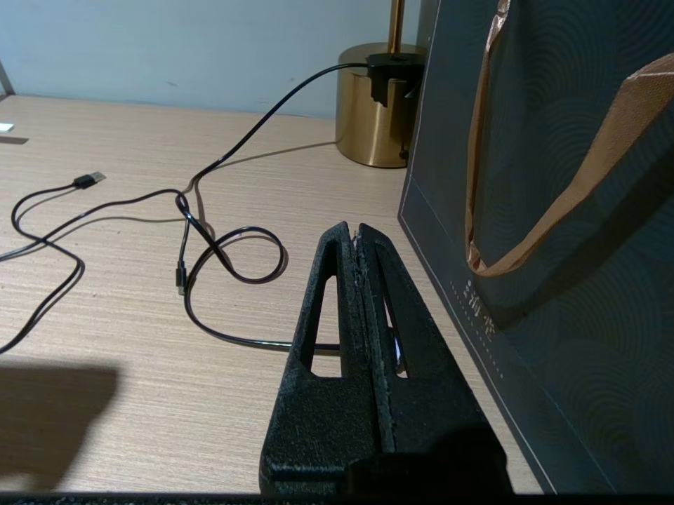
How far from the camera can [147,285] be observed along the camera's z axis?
387mm

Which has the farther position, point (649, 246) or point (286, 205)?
point (286, 205)

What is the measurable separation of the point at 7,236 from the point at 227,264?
0.225m

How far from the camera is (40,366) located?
1.052 ft

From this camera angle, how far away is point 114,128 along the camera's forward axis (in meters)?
0.586

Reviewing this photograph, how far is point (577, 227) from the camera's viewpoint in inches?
8.90

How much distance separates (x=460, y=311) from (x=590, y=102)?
193mm

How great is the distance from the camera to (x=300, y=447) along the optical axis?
67 mm

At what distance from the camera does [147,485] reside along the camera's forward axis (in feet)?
0.872

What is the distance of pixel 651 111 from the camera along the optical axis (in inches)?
5.79

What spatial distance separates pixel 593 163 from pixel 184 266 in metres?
0.323

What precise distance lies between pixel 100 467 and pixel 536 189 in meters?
0.305

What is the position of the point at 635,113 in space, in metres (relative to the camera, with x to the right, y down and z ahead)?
(0.096, -0.045, 0.150)

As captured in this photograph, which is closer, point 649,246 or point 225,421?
point 649,246

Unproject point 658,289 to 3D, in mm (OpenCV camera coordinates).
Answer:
(129, 15, 188)

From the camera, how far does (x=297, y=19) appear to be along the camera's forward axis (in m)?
0.569

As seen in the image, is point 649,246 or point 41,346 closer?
point 649,246
